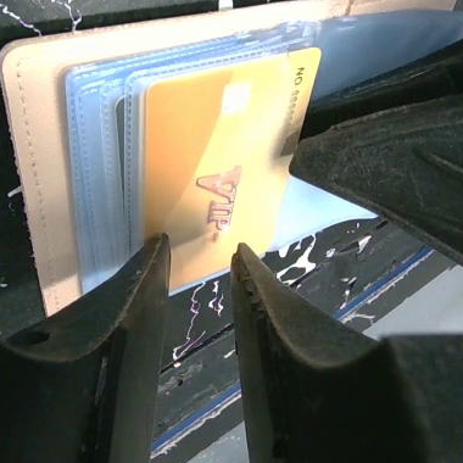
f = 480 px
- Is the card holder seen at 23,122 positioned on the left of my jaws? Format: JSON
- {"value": true}
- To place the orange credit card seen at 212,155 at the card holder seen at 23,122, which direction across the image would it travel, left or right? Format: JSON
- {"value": "left"}
